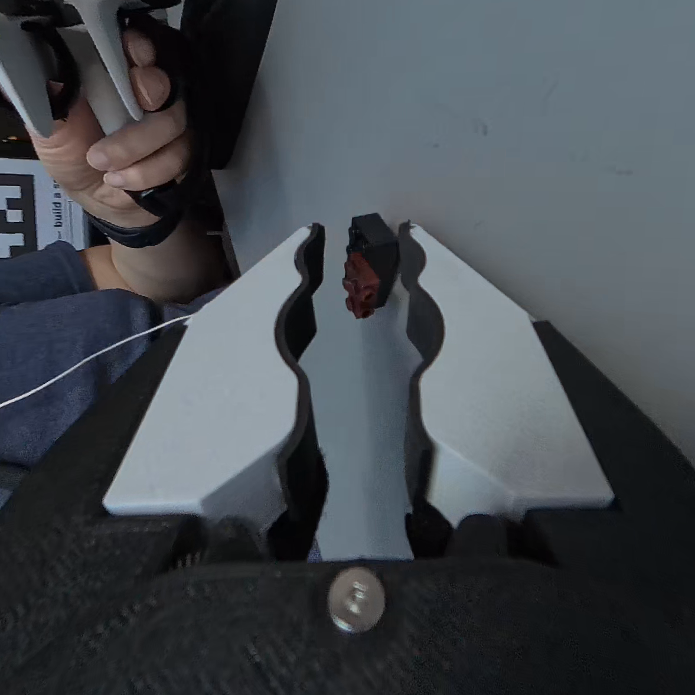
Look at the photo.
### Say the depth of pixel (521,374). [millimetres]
83

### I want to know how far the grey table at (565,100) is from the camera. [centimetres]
10.1

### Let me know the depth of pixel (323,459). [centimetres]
23.2

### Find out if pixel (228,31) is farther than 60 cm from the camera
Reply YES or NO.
NO.

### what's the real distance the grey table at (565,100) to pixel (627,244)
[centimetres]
3.7

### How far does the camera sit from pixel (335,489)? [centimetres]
22.6

